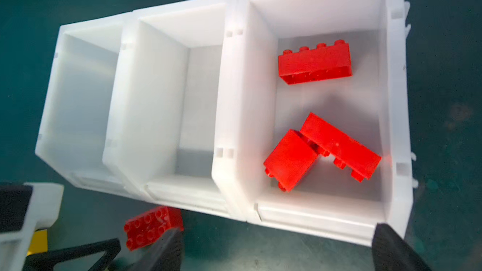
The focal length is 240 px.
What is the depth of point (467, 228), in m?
0.18
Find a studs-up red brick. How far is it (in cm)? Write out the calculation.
Location: (144, 228)
Edges: (127, 236), (180, 214)
Size in pixels = sqrt((180 - 127)^2 + (236 - 214)^2) = 57 px
Actual size ≈ 6.6 cm
Depth = focal length * actual size / size in pixels = 240 * 6.6 / 57 = 27.8 cm
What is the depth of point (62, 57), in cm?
27.9
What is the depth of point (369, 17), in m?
0.21
